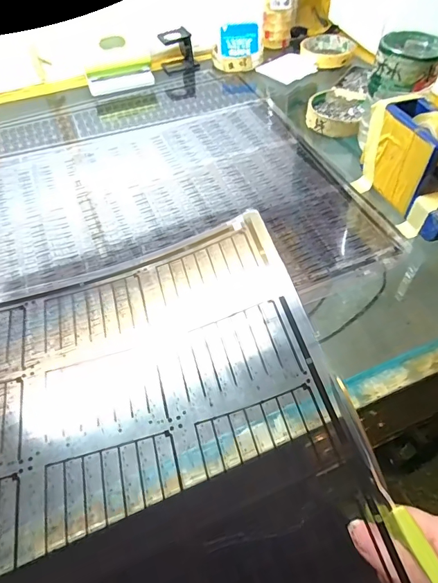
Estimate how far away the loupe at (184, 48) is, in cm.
63.0
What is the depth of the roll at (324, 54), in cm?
63.5
